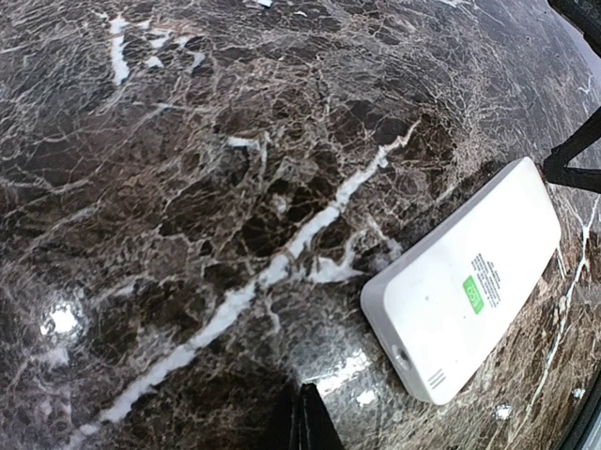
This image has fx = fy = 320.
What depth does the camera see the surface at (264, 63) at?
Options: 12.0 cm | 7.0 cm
12.0 cm
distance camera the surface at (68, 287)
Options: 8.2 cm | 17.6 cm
8.2 cm
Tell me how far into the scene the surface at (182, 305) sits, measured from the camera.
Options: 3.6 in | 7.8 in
3.6 in
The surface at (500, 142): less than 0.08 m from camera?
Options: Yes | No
No
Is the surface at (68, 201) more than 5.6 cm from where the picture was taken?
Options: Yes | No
Yes
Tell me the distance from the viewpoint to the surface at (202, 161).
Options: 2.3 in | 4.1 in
4.1 in
